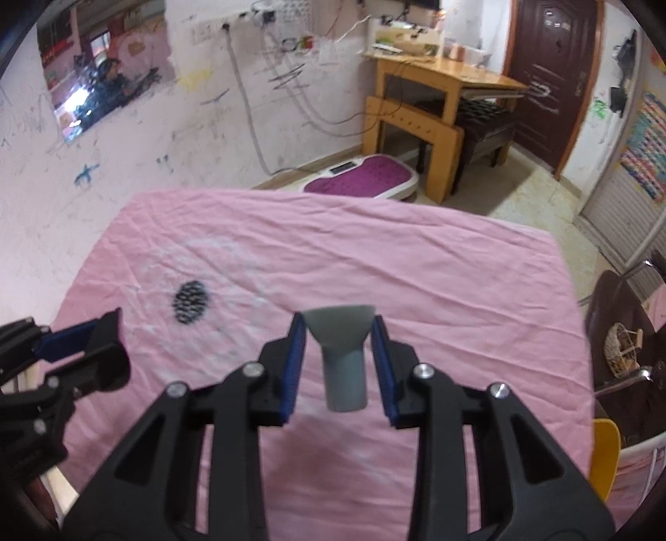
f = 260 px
the pink cloth at pixel 416,271 or the purple footplate at pixel 366,177 in front:
pink cloth
the spiky ball at pixel 192,301 or the point at 299,100 in front:
spiky ball at pixel 192,301
the point at 253,206 or the point at 432,408 in front:
point at 432,408
the point at 225,181 or the wooden desk at pixel 451,104 in front:
wooden desk at pixel 451,104
the point at 355,228 or the point at 306,290 in front:
point at 306,290
